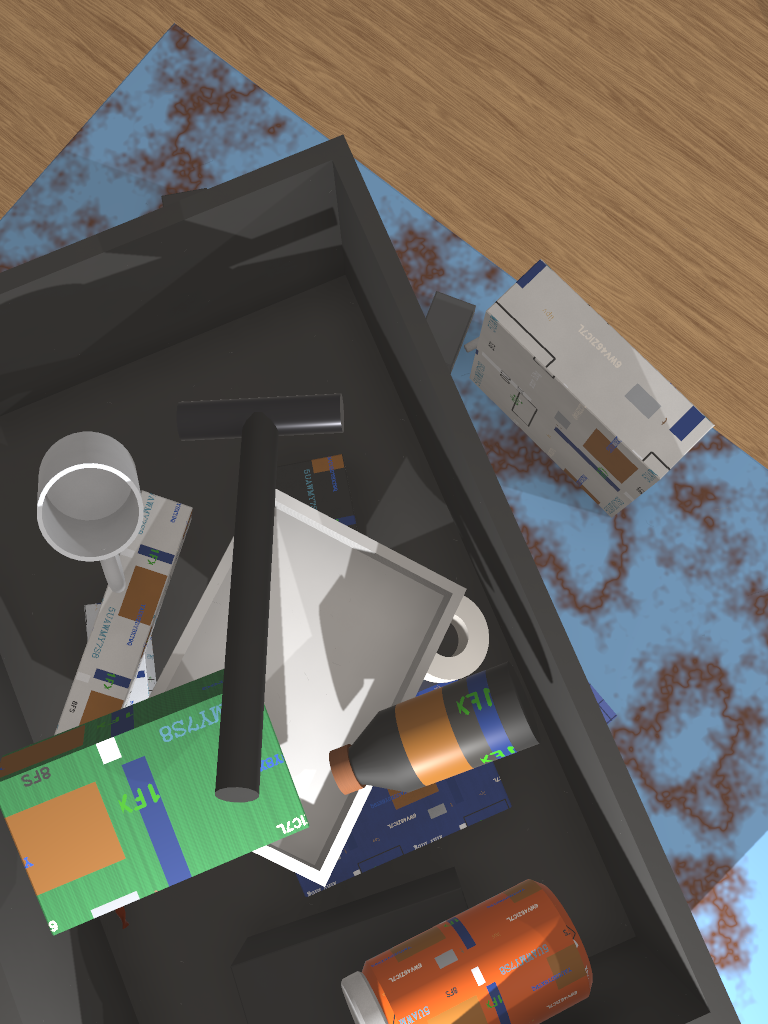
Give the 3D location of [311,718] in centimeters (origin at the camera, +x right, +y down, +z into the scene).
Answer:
(-5.0, 14.2, 81.7)

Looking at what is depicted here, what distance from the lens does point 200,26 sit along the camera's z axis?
6.012ft

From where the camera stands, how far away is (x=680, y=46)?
182.2 cm

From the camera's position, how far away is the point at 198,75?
1.021 m

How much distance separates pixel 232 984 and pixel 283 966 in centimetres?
11.5

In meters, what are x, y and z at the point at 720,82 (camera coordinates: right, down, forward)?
(0.512, -0.653, 1.813)

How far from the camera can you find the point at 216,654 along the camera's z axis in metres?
0.811

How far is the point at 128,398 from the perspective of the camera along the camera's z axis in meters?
0.976

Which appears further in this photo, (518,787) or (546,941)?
(518,787)

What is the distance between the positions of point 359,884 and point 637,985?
226mm

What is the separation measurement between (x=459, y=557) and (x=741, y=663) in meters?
0.238

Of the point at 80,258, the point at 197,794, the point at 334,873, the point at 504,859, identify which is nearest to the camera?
the point at 197,794

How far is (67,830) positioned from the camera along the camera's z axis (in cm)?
69.5

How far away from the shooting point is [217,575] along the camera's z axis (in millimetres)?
793

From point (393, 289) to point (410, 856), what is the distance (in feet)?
1.438

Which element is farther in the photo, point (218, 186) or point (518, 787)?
point (518, 787)

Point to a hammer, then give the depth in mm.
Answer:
[251,561], 731 mm

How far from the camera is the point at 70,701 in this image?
812 millimetres

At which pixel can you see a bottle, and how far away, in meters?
[439, 734], 0.743 meters
